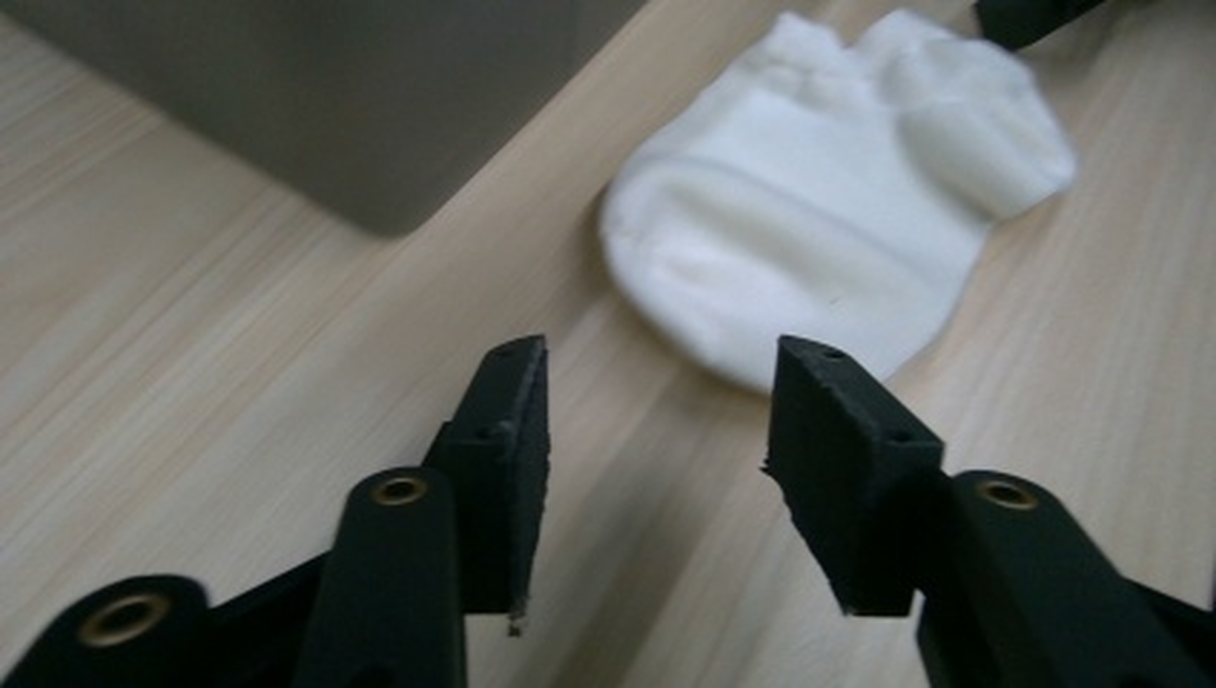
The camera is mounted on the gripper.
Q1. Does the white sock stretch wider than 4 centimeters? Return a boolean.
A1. true

